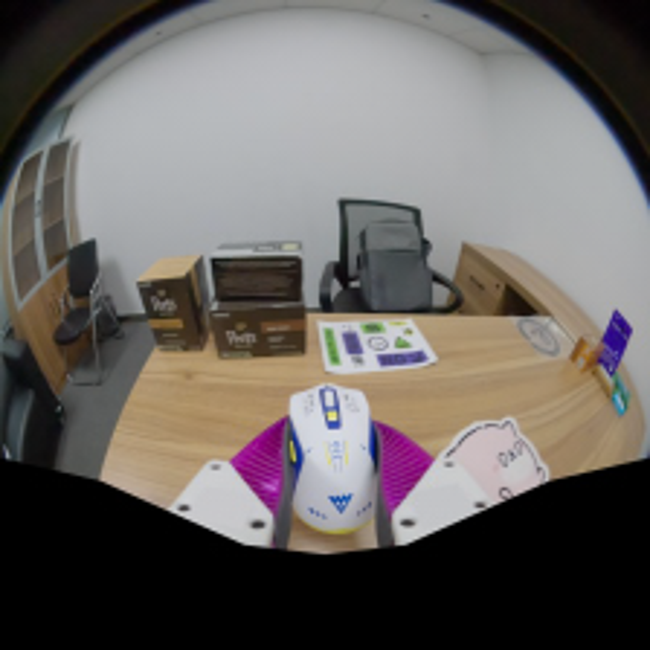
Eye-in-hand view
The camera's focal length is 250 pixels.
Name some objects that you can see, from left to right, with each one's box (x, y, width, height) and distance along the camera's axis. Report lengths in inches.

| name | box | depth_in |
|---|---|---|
| brown cardboard box | [136, 255, 73, 96] | 13.5 |
| brown cardboard box | [209, 302, 99, 58] | 14.7 |
| sticker sheet | [316, 319, 122, 55] | 18.1 |
| black chair | [319, 197, 145, 116] | 44.3 |
| gray backpack | [360, 221, 72, 92] | 41.5 |
| pink pig mouse pad | [438, 418, 110, 87] | 9.8 |
| wooden cabinet | [456, 244, 104, 72] | 39.4 |

